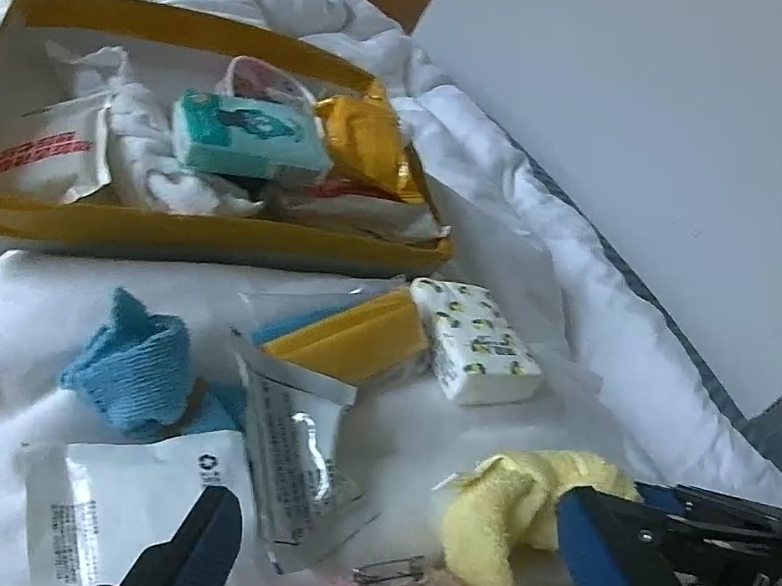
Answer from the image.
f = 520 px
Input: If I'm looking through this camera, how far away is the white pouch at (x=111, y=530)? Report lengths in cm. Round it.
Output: Roughly 14 cm.
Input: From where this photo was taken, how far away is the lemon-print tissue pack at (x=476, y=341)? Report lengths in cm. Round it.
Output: The depth is 26 cm.
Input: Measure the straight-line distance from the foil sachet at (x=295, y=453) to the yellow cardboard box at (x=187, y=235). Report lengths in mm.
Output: Best guess: 113 mm.
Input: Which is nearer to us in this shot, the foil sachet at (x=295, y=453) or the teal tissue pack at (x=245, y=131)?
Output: The foil sachet, I think.
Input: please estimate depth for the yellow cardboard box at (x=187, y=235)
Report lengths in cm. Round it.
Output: 22 cm, roughly.
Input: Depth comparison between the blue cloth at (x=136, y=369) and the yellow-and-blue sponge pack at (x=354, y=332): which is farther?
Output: The more distant is the yellow-and-blue sponge pack.
